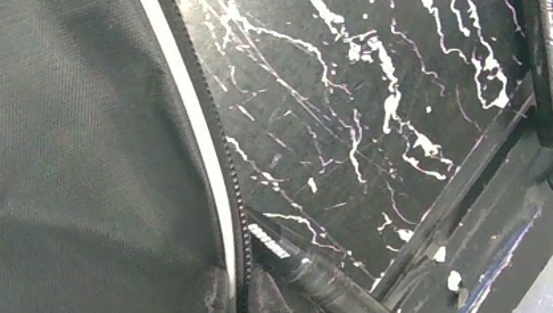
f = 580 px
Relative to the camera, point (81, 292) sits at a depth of 22.4 centimetres.
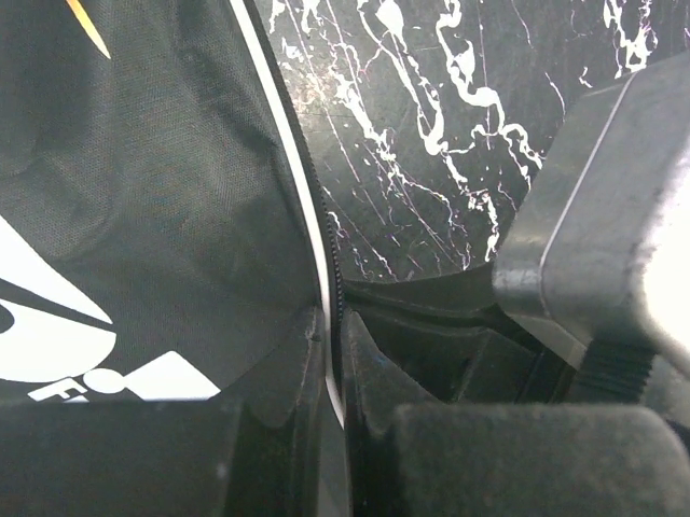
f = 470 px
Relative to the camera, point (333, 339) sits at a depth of 13.3 centimetres.
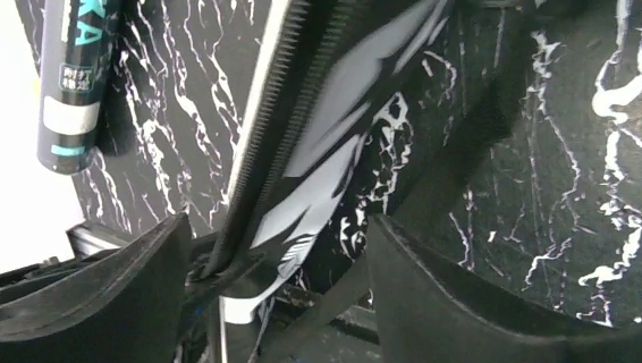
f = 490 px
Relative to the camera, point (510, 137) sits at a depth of 29.1 centimetres.
